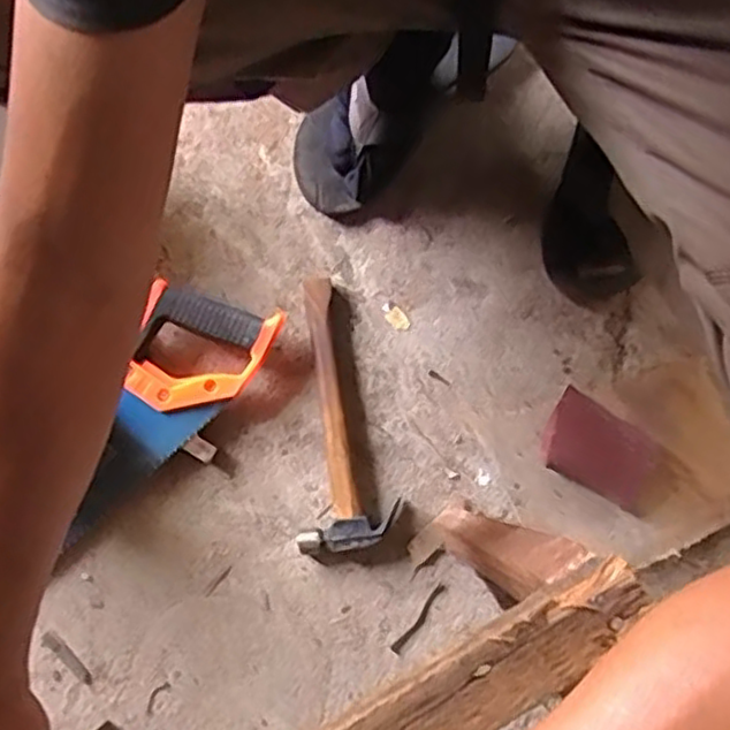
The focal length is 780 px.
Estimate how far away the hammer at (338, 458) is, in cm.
70.9
